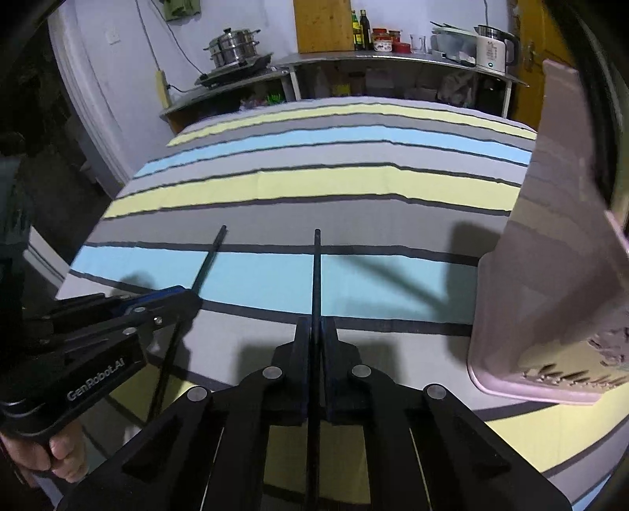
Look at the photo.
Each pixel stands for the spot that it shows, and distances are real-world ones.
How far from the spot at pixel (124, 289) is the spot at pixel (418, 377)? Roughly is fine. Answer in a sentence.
The spot at pixel (124, 289) lies at a distance from the spot at pixel (418, 377) of about 26 cm.

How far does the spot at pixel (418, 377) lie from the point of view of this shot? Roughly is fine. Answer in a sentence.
The z-distance from the camera to the spot at pixel (418, 377) is 11 cm.

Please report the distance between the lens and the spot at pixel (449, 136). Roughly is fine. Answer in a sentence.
In camera coordinates, the spot at pixel (449, 136) has a depth of 24 cm.

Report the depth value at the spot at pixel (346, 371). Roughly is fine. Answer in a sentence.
The z-distance from the camera to the spot at pixel (346, 371) is 8 cm.

